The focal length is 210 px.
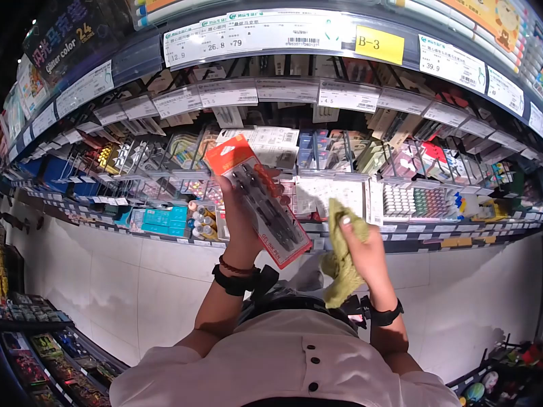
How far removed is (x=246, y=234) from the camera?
29.4cm

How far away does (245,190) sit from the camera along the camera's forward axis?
30.1 cm

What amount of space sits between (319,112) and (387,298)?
0.42 metres

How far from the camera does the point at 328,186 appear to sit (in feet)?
2.41

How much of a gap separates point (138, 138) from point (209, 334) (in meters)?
0.69

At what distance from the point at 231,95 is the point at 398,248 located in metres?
1.34

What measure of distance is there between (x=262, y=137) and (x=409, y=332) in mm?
1750

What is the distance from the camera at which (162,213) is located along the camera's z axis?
4.253 ft

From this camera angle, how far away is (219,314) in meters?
0.32

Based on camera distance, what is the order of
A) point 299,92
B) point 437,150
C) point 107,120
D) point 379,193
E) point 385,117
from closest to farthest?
point 299,92 → point 107,120 → point 385,117 → point 437,150 → point 379,193

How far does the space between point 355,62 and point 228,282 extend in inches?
20.16

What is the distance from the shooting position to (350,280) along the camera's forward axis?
278 mm

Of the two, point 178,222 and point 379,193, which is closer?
point 379,193

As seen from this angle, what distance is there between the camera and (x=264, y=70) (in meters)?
0.47

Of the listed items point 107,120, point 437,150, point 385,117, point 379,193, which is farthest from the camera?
point 379,193

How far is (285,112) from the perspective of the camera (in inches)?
23.40

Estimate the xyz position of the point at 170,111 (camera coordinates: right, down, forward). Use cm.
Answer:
(-15.5, -14.0, 26.8)

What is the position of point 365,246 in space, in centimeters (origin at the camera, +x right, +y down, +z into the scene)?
(13.2, 6.1, 26.8)

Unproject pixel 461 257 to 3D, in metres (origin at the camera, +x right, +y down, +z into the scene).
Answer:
(1.618, 0.464, 1.181)

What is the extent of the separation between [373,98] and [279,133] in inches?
11.72

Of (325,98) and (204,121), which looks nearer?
(325,98)

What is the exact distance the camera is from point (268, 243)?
309 mm

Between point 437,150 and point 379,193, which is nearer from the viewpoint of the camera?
point 437,150
